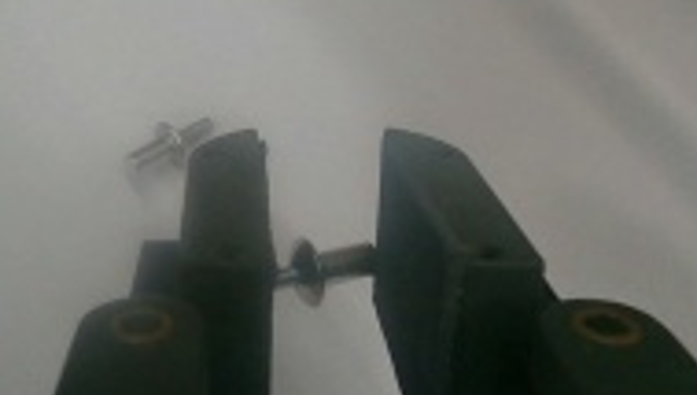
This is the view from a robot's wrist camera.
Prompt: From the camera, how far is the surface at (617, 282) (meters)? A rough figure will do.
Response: 0.15

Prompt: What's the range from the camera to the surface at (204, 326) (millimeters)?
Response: 72

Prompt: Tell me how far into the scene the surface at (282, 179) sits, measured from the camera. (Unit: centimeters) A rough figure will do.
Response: 16

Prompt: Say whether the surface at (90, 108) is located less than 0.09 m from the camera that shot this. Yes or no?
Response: no

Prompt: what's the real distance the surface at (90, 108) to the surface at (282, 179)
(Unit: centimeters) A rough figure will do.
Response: 4

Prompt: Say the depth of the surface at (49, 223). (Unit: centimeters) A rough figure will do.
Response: 15

